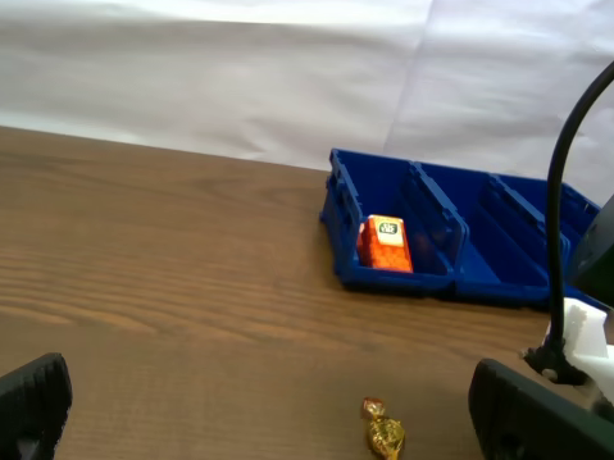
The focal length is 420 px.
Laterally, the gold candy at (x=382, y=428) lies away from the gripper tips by 0.070 meters to the right.
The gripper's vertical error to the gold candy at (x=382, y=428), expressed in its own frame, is 0.156 meters down.
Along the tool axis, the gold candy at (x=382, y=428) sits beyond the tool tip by 0.113 meters.
